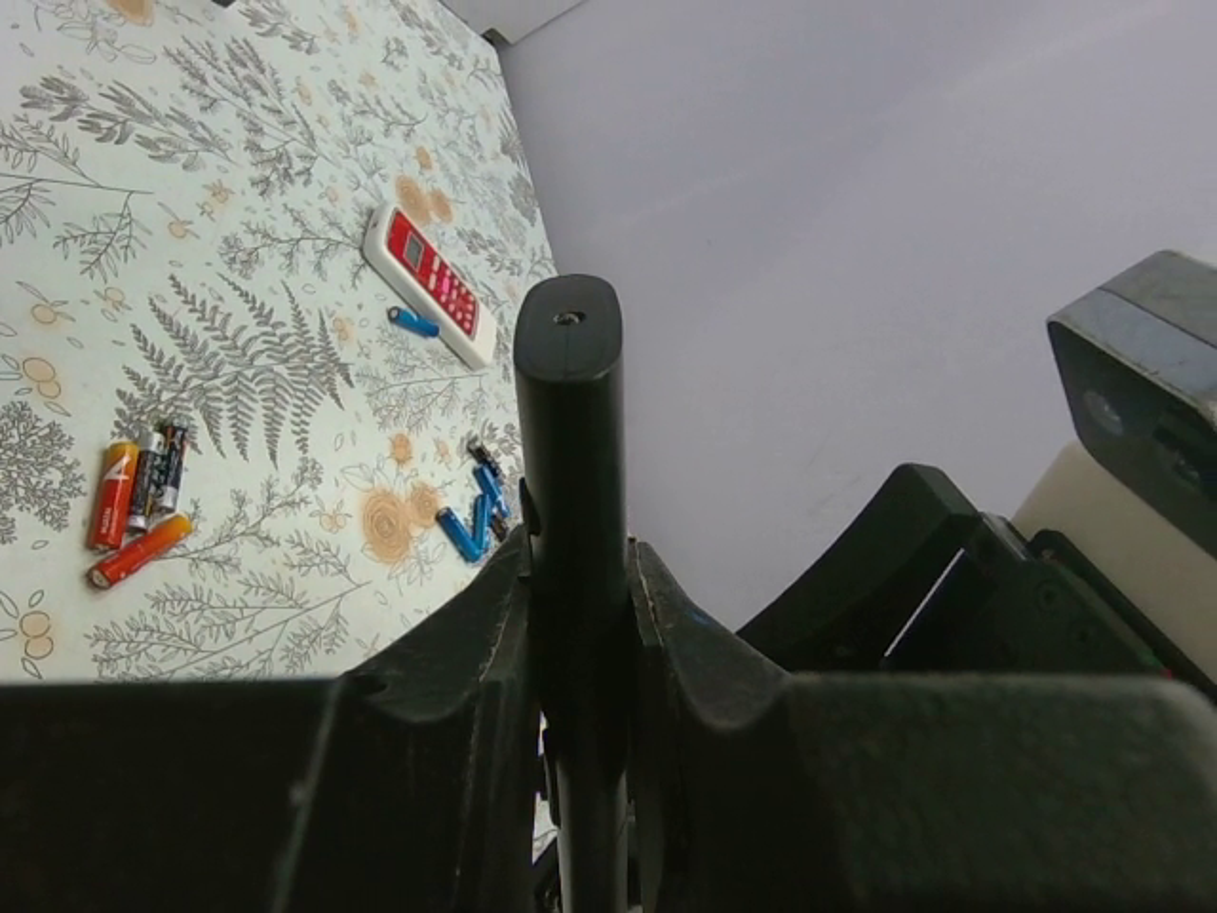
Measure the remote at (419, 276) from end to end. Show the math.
True size: about 13.3 cm
Edge pixels: (370, 220), (492, 359)
Size in pixels = sqrt((492 - 370)^2 + (359 - 220)^2) = 185 px
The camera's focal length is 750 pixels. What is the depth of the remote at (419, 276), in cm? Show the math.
Distance = focal length * true size / size in pixels = 750 * 13.3 / 185 = 53.9 cm
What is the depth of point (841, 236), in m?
0.73
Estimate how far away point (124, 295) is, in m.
0.32
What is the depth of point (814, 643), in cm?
17.2
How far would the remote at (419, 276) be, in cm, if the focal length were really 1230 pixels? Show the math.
Distance = focal length * true size / size in pixels = 1230 * 13.3 / 185 = 88.4 cm
